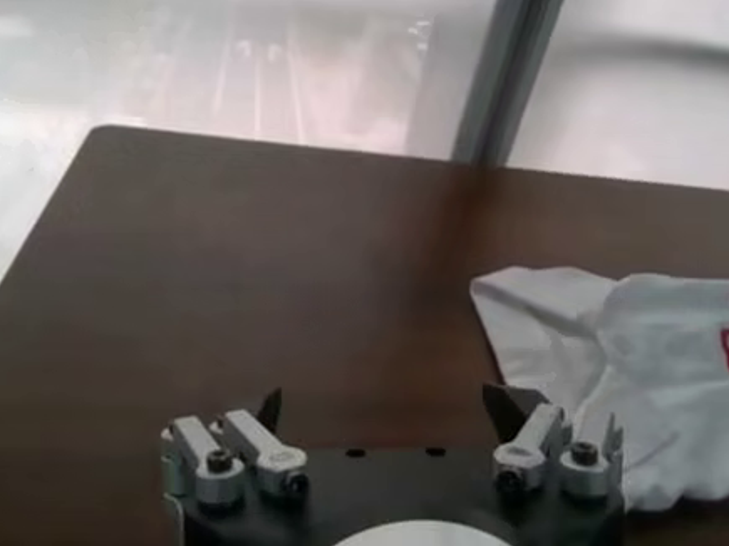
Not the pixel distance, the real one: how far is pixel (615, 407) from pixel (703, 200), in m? 0.473 m
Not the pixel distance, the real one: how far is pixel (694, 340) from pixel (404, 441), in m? 0.273 m
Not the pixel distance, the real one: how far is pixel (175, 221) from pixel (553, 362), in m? 0.372 m
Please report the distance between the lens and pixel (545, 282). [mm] 516 mm
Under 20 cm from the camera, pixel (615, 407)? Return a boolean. false
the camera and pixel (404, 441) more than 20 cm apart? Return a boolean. true
